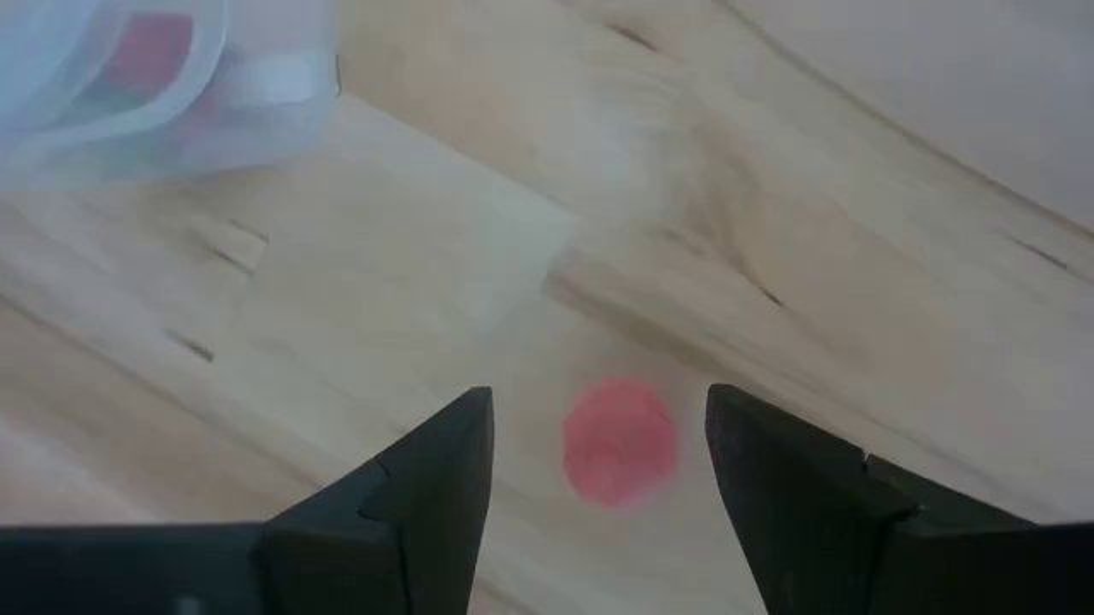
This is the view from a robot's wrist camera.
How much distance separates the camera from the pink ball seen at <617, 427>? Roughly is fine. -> 145 millimeters.
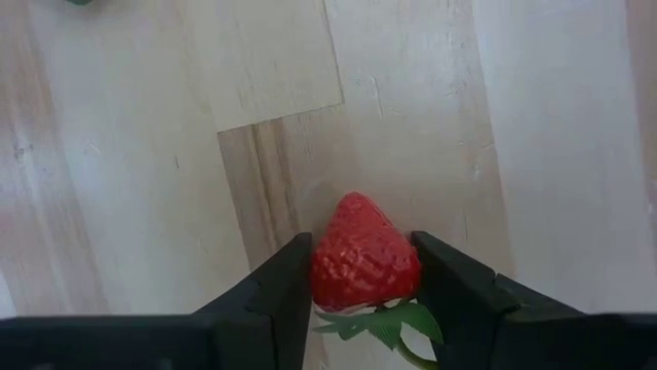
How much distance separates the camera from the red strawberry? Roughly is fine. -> 89 millimeters.
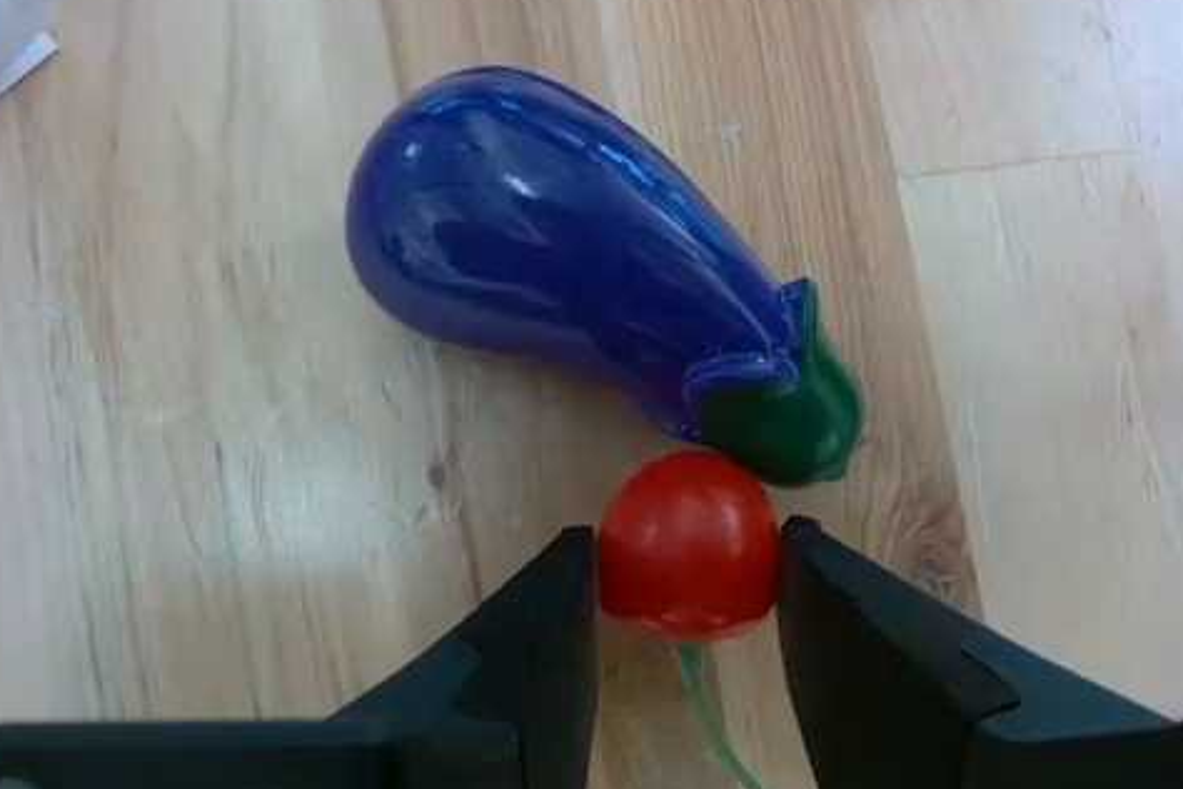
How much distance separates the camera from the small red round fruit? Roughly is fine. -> 101 millimeters.
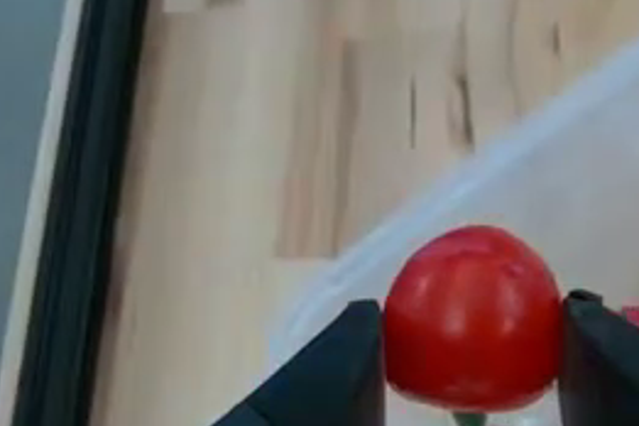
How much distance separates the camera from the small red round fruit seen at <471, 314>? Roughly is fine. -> 100 millimeters.
